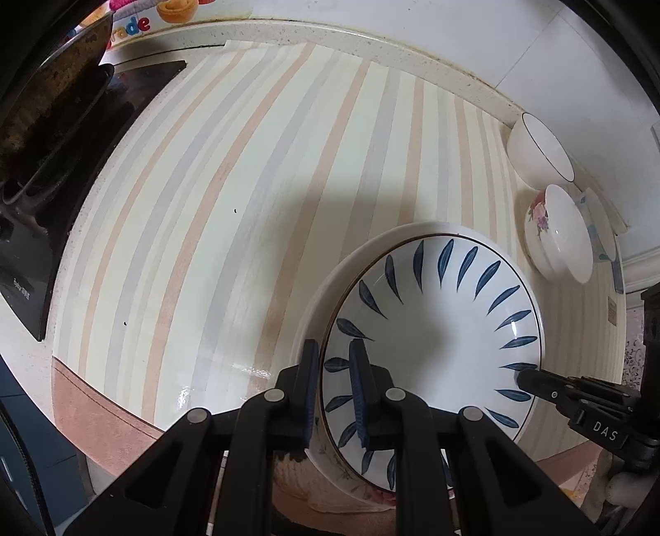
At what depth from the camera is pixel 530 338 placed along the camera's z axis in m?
0.155

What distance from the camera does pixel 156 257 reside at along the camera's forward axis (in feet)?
0.554

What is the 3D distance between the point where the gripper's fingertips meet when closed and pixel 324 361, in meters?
0.010

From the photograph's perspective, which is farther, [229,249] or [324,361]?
[229,249]

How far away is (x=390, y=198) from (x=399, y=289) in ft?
0.297

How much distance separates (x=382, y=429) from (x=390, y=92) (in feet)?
1.089

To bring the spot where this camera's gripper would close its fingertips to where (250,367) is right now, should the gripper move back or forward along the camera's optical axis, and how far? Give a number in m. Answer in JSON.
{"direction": "forward", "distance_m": 0.035}

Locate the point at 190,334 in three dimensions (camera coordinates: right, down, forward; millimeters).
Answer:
(-105, 41, 163)

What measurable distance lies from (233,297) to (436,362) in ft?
0.518

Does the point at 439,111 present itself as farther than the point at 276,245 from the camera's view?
Yes

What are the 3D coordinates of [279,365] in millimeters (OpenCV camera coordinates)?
(-37, 61, 169)

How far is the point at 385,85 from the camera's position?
0.245 meters

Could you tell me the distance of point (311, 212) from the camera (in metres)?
0.196

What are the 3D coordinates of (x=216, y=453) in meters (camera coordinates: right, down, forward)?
(-0.037, 0.056, 0.061)

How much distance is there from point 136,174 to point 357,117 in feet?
0.772

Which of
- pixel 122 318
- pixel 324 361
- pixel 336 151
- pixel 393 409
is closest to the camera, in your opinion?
pixel 393 409

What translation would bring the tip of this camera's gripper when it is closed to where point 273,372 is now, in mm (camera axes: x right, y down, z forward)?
(-42, 31, 37)

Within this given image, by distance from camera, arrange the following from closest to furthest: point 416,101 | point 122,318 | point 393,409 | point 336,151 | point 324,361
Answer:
1. point 393,409
2. point 324,361
3. point 122,318
4. point 336,151
5. point 416,101

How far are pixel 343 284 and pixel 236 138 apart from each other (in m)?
0.179

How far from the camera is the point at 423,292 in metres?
0.168

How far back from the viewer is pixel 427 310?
0.564ft

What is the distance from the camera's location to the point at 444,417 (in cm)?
6.9

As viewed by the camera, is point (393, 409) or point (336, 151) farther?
point (336, 151)

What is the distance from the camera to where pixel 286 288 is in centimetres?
18.1

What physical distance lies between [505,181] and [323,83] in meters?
0.251

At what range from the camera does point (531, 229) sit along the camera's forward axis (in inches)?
7.95

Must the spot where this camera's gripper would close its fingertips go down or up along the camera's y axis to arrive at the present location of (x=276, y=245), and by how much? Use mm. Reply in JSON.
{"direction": "up", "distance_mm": 60}
